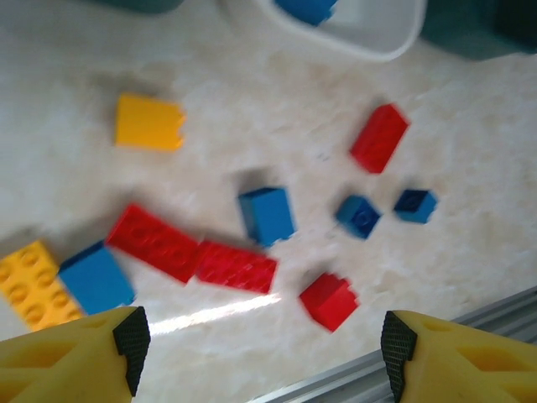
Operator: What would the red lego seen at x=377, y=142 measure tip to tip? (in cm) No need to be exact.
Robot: 7
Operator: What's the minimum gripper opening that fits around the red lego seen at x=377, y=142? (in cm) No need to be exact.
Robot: 4
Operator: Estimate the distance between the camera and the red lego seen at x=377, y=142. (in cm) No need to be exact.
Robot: 31
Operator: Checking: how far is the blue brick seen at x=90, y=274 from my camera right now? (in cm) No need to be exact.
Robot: 20
